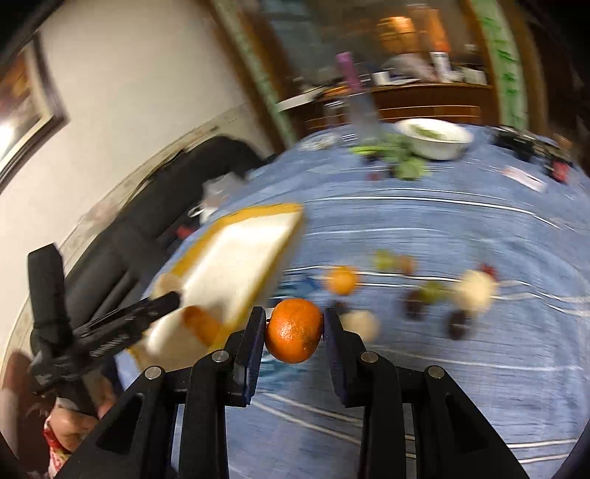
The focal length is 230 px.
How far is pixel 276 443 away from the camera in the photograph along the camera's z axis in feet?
0.463

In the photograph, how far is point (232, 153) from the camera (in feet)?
4.168

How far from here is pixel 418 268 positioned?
0.713 ft

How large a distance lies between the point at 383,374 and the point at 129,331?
0.541ft

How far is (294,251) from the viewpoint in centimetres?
31.2

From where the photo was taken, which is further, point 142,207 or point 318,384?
point 142,207

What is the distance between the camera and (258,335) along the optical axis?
0.311ft

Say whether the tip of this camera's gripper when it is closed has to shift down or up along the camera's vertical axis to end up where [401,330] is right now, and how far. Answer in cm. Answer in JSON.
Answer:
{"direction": "down", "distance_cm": 3.3}

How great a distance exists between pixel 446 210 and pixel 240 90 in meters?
1.844

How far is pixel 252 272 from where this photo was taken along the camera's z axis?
0.321 meters

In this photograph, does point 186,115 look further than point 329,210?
Yes

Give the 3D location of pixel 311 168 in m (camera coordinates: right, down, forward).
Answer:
(0.045, -0.198, 0.497)

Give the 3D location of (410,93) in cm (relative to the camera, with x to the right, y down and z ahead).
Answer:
(55.3, -75.2, 74.5)

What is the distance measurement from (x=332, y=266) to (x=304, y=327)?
0.558 ft

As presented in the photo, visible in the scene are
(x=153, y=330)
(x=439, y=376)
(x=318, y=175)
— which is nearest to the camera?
(x=439, y=376)

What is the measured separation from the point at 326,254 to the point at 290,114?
1.286 meters

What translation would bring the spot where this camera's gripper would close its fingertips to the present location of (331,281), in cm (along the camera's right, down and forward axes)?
(4.0, -0.8, 10.0)

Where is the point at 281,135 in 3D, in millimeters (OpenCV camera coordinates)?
(-75, -896, 1543)

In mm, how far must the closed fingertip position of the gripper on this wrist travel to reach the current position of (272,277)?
140

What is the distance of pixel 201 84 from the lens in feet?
3.944

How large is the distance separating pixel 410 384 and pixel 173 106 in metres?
1.675

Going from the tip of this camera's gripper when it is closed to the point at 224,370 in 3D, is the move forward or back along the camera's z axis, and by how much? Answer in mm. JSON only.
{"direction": "back", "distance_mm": 58}

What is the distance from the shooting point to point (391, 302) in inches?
8.08

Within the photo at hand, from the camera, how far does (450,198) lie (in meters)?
0.261

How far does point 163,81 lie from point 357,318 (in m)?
1.707

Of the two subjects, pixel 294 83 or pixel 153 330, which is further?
pixel 294 83

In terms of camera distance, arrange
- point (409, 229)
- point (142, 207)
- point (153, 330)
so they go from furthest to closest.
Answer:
1. point (142, 207)
2. point (153, 330)
3. point (409, 229)
